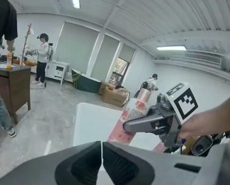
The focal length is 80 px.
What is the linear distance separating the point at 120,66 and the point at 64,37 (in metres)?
2.91

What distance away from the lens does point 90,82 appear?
10.164 feet

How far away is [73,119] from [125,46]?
3.86m

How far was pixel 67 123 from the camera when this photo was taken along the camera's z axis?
1193 millimetres

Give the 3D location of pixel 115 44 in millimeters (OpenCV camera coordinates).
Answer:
(49, -2277, 3581)

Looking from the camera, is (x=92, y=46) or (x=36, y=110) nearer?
(x=36, y=110)

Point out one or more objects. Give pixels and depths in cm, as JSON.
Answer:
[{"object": "bottle", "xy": [127, 118], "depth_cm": 19.8}, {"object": "bathtub", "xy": [87, 83], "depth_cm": 305.3}]

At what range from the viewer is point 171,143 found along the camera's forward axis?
17.6cm

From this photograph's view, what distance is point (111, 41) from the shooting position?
3498mm

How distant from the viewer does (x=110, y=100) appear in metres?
2.86

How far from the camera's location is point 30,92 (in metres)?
1.41

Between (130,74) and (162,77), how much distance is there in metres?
1.66

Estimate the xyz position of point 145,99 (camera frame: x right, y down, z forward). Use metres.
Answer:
(0.077, 0.018, 0.205)

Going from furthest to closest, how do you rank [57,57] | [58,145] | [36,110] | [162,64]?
1. [162,64]
2. [57,57]
3. [36,110]
4. [58,145]

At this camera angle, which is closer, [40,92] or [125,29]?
[40,92]

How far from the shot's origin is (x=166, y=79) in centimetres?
380.9

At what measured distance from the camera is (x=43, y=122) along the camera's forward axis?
3.050 ft

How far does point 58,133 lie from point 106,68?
11.338 feet
